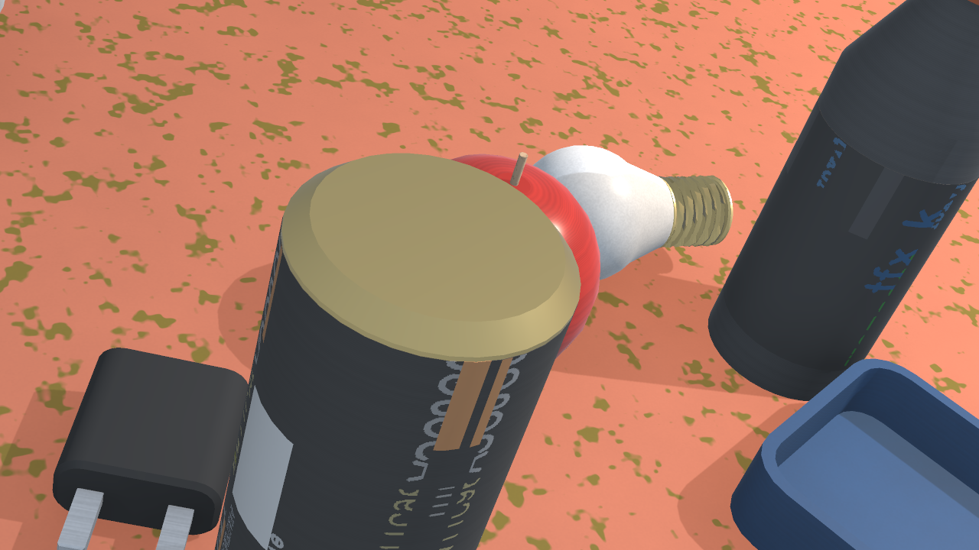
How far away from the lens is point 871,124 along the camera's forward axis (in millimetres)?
360

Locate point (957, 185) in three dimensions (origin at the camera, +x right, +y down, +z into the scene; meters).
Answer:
(0.138, -0.026, 0.366)

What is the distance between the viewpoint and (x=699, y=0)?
649 mm

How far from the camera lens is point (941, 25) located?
348 millimetres

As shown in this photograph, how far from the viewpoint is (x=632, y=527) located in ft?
1.166

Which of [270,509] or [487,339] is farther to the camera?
[270,509]

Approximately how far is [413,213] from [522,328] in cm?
3.0

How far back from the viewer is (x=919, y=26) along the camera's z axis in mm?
352

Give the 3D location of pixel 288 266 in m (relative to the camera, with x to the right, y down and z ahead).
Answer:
(-0.033, -0.001, 0.203)

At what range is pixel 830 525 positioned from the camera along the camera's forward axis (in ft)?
1.125

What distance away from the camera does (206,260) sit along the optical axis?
0.394 meters

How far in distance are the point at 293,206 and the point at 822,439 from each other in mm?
246

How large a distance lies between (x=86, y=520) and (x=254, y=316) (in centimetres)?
10.0

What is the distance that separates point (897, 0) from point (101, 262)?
0.519 metres

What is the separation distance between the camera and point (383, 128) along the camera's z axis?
478 millimetres

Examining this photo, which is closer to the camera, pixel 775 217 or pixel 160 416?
pixel 160 416

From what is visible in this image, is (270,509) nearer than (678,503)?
Yes
